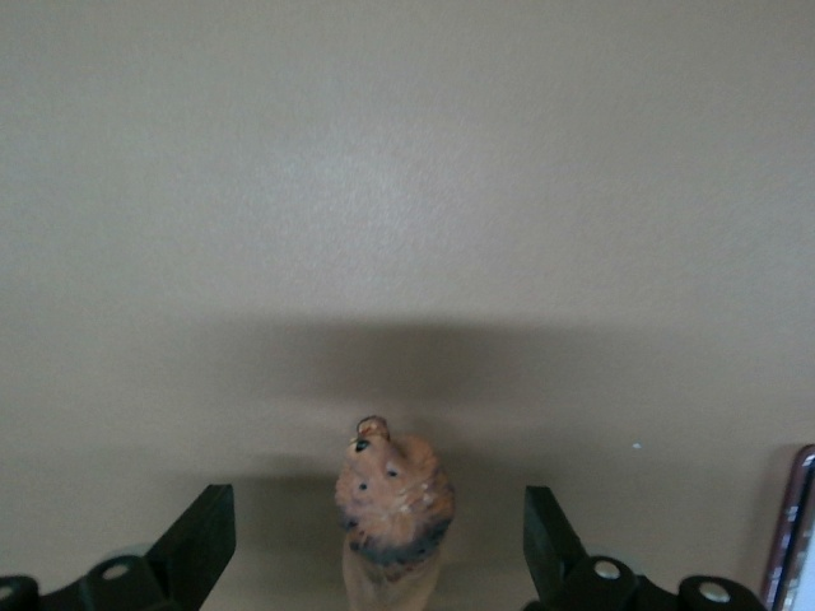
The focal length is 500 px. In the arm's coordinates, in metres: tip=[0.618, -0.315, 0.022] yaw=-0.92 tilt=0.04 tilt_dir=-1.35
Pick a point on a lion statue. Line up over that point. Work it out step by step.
Lion statue: pixel (389, 509)
Where the gripper would land: (380, 497)
Gap right in the image ≈ 0.003 m
Gap up in the image ≈ 0.014 m (measured parallel to the ground, though from here the point appears below the landing spot)
Image right, in the arm's axes = (cos(yaw), sin(yaw)) = (cos(-0.92), sin(-0.92)) = (0.606, -0.796)
Image up, in the arm's axes = (-sin(yaw), cos(yaw)) = (0.796, 0.606)
Move = gap right × image right + gap up × image up = 0.003 × (0.606, -0.796) + 0.014 × (0.796, 0.606) = (0.013, 0.006) m
Target = tip + move = (0.618, -0.315) + (0.013, 0.006) = (0.631, -0.309) m
Length of the move = √(0.013² + 0.006²) = 0.014 m
Lined up before the move (within 0.02 m)? 0.014 < 0.02, so yes
